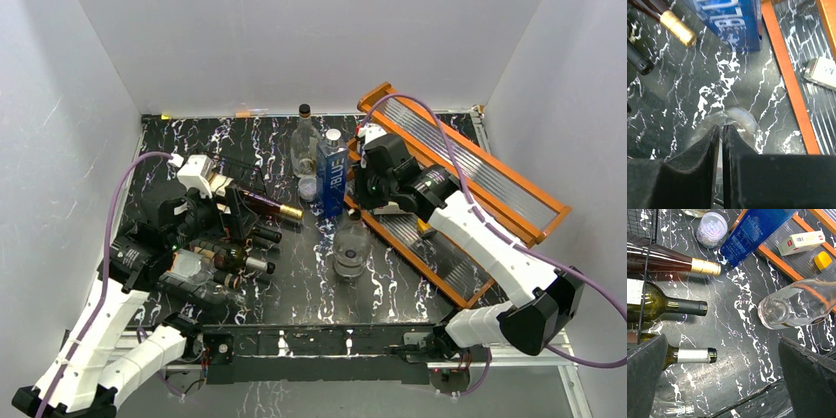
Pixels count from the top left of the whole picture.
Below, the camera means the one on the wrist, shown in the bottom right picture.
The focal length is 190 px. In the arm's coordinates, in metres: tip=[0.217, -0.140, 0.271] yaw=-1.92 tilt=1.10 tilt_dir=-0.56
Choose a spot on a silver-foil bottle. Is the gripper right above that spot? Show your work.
Silver-foil bottle: pixel (693, 355)
Where the gripper would land: (674, 345)
Offset right in the image ≈ 0.025 m
Offset up in the image ≈ -0.018 m
Image right, in the arm's axes = (cos(yaw), sin(yaw)) = (cos(-1.92), sin(-1.92)) = (-0.342, -0.940)
Image up, in the arm's axes = (-sin(yaw), cos(yaw)) = (0.940, -0.342)
Move = offset right * image right + offset up * image up = 0.025 * (-0.342, -0.940) + (-0.018) * (0.940, -0.342) = (-0.025, -0.017) m
Target = tip + move = (0.217, -0.140) + (-0.025, -0.017) = (0.192, -0.157) m
Length of the move = sqrt((-0.025)^2 + (-0.017)^2) = 0.030 m
Lined up (within 0.02 m)? 0.030 >= 0.02, so no
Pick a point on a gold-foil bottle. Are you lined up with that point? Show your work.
Gold-foil bottle: pixel (704, 266)
Where the gripper would land: (674, 345)
Offset right in the image ≈ 0.044 m
Offset up in the image ≈ 0.155 m
Image right, in the arm's axes = (cos(yaw), sin(yaw)) = (cos(-1.92), sin(-1.92)) = (-0.342, -0.940)
Image up, in the arm's axes = (-sin(yaw), cos(yaw)) = (0.940, -0.342)
Move = offset right * image right + offset up * image up = 0.044 * (-0.342, -0.940) + 0.155 * (0.940, -0.342) = (0.131, -0.094) m
Target = tip + move = (0.217, -0.140) + (0.131, -0.094) = (0.348, -0.234) m
Length of the move = sqrt(0.131^2 + (-0.094)^2) = 0.161 m
Lined up (within 0.02 m)? 0.161 >= 0.02, so no
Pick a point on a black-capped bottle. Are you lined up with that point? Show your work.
Black-capped bottle: pixel (686, 307)
Where the gripper would land: (674, 345)
Offset right in the image ≈ 0.011 m
Offset up in the image ≈ 0.068 m
Image right, in the arm's axes = (cos(yaw), sin(yaw)) = (cos(-1.92), sin(-1.92)) = (-0.342, -0.940)
Image up, in the arm's axes = (-sin(yaw), cos(yaw)) = (0.940, -0.342)
Move = offset right * image right + offset up * image up = 0.011 * (-0.342, -0.940) + 0.068 * (0.940, -0.342) = (0.060, -0.034) m
Target = tip + move = (0.217, -0.140) + (0.060, -0.034) = (0.277, -0.174) m
Length of the move = sqrt(0.060^2 + (-0.034)^2) = 0.069 m
Lined up (within 0.02 m)? 0.069 >= 0.02, so no
